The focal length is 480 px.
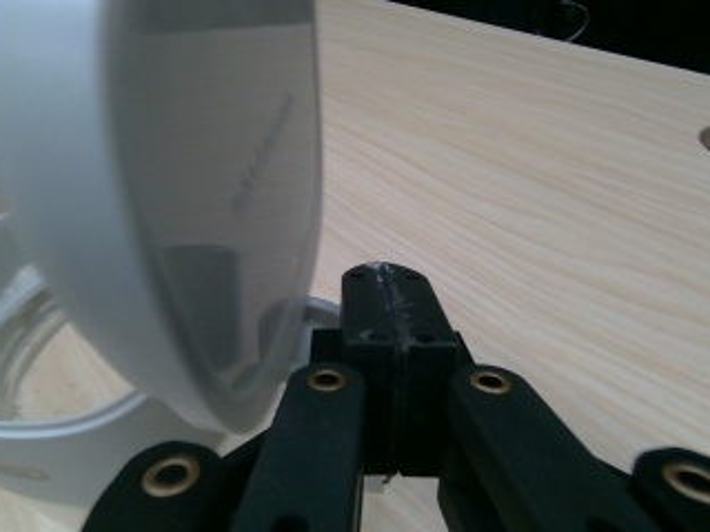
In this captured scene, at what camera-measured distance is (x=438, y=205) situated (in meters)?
0.284

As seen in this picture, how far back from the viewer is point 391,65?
425mm

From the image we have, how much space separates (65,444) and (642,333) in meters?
0.220

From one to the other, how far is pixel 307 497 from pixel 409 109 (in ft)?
1.146

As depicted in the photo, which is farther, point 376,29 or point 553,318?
point 376,29

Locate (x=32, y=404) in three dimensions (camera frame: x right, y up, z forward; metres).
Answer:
(-0.142, -0.061, 0.205)

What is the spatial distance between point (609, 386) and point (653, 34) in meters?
1.409

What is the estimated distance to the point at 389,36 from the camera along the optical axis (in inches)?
18.55

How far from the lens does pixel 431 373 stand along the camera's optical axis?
7.8 cm

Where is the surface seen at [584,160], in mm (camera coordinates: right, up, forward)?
(143, 66, 306)

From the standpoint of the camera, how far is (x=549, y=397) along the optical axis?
0.195m

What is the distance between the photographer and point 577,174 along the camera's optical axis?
0.297 metres

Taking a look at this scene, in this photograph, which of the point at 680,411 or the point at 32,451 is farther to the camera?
the point at 680,411

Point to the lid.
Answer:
(163, 165)

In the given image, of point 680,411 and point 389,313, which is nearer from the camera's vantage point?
point 389,313

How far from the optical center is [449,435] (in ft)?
0.251

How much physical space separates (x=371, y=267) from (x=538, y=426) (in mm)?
64

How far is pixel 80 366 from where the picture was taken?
0.711ft
